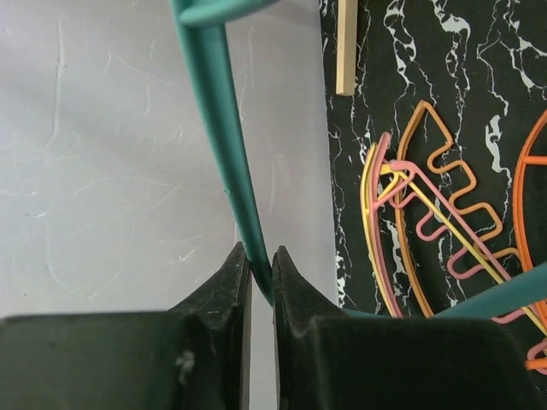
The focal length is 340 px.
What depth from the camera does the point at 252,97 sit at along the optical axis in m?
0.423

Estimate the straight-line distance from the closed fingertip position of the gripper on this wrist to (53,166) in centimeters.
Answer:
24.8

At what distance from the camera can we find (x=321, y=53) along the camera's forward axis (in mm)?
485

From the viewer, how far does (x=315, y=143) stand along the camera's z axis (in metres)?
0.481

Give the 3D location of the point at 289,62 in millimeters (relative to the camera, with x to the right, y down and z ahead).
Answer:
(30, -198, 456)

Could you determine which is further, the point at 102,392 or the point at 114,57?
the point at 114,57

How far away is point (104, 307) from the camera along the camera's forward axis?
326mm

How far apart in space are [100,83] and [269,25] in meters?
0.234

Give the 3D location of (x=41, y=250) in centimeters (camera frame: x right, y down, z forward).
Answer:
(-20.1, 3.9, 29.4)

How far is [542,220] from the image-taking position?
284 millimetres

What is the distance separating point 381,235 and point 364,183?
72mm

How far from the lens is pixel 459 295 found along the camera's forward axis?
1.120 ft

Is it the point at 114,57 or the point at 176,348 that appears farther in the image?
the point at 114,57

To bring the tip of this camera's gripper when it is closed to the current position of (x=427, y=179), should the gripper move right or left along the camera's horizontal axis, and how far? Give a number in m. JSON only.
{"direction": "right", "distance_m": 0.162}

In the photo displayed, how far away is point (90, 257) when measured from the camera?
31.8cm

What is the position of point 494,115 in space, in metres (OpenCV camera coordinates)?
(0.212, -0.085, 0.308)

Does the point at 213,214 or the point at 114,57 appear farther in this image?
the point at 213,214

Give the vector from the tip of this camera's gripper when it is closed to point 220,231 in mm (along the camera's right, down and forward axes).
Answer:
(-54, 10, 252)

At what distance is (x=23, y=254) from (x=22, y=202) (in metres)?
0.044

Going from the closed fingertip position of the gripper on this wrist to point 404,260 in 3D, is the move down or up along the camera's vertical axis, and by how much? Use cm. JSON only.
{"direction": "down", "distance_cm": 4.0}

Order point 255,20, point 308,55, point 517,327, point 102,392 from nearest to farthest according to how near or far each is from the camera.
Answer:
point 102,392 < point 517,327 < point 255,20 < point 308,55

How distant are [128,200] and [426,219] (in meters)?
0.309

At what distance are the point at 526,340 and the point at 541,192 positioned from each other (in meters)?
0.133

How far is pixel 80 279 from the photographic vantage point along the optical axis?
1.028 ft

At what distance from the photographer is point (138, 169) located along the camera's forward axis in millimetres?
342

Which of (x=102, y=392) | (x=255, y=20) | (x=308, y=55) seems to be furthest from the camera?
(x=308, y=55)

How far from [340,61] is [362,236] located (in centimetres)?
22.3
